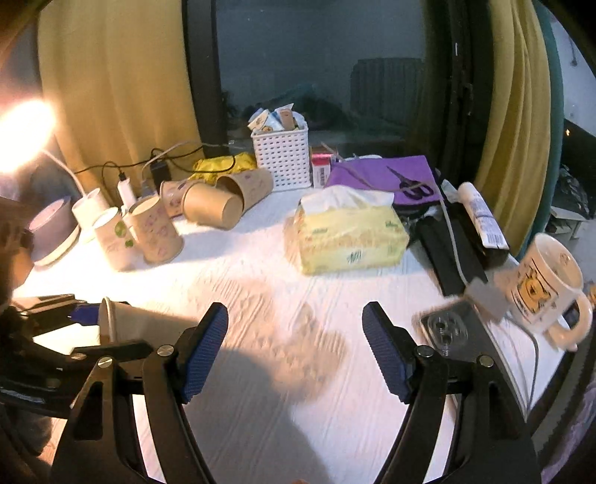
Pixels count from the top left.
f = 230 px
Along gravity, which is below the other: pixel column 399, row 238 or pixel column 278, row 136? Pixel column 399, row 238.
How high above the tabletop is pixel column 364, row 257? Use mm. 26 mm.
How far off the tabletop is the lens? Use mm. 193 mm.
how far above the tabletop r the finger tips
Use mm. 83 mm.
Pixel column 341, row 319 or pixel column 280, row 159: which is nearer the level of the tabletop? Pixel column 341, row 319.
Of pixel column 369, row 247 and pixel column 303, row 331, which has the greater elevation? Pixel column 369, row 247.
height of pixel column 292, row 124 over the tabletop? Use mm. 121 mm.
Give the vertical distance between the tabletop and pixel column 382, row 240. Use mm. 43 mm.
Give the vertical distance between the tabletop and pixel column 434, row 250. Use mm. 24 mm.
